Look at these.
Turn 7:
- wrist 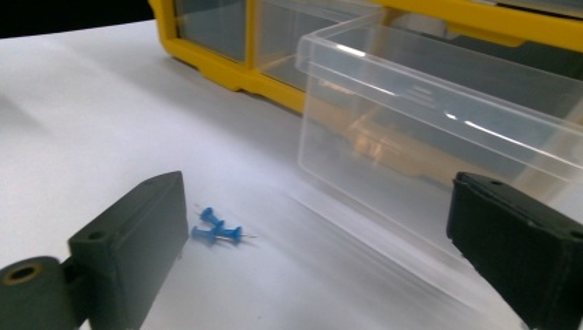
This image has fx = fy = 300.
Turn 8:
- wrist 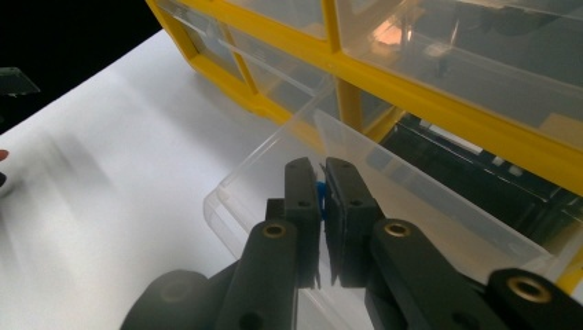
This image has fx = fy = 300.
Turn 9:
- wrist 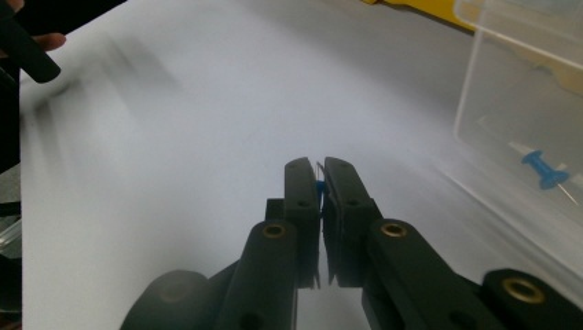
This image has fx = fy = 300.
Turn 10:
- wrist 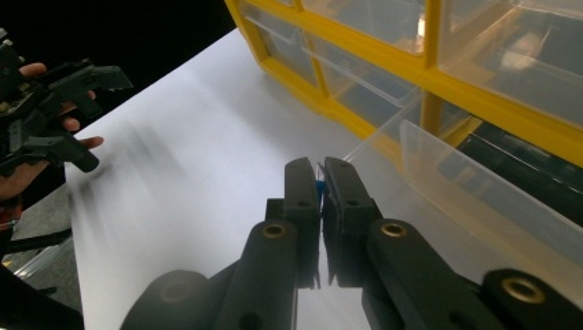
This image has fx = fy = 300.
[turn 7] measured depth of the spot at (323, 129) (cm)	17.5
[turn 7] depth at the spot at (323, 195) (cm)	20.2
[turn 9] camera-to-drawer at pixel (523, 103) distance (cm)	15.2
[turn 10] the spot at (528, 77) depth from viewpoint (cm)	11.9
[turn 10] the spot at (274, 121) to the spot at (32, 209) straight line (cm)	184.9
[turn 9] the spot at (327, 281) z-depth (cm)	13.2
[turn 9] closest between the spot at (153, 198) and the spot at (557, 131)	spot at (557, 131)
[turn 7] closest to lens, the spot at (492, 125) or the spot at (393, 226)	spot at (492, 125)
